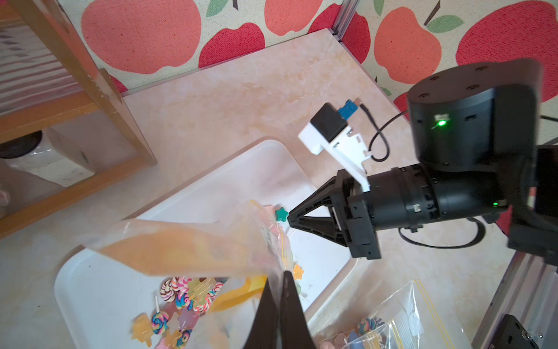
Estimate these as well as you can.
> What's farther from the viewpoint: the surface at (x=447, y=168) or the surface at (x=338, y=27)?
The surface at (x=338, y=27).
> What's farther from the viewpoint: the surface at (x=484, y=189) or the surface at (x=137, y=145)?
The surface at (x=137, y=145).
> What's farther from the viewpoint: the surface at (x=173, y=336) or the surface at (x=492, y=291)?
The surface at (x=492, y=291).
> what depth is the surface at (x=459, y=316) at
0.362 m.
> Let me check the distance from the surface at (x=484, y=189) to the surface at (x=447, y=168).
0.028 m.
